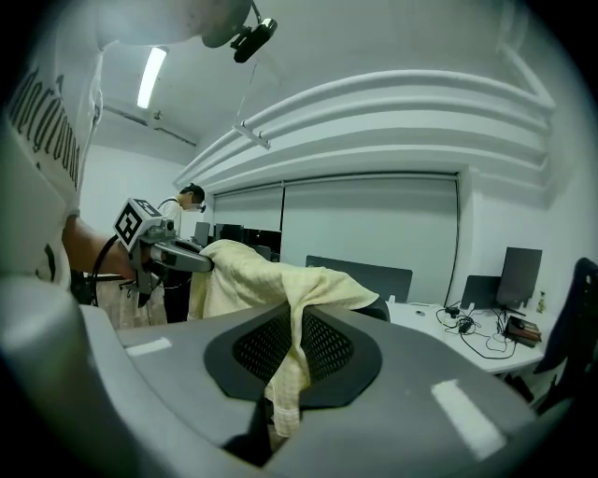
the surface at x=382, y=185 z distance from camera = 109 centimeters
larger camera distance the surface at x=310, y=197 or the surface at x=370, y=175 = The surface at x=310, y=197
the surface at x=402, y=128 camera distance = 73 centimeters
